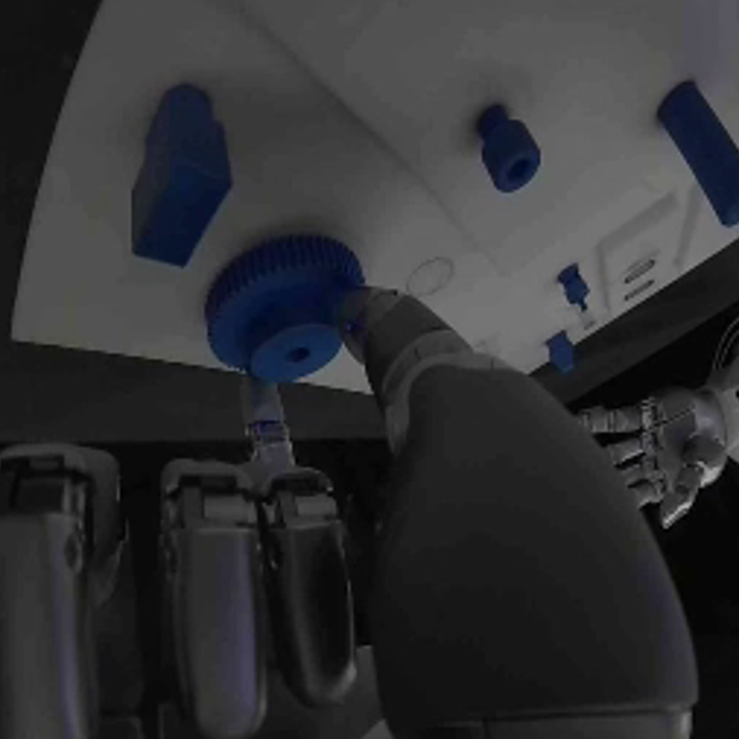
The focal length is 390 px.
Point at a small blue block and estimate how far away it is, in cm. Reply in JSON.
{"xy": [185, 173], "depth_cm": 6.0}
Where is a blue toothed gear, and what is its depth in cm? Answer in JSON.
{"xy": [273, 308], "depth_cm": 12.7}
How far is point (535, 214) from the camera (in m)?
0.123
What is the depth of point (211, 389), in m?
0.194
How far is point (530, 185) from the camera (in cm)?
11.0
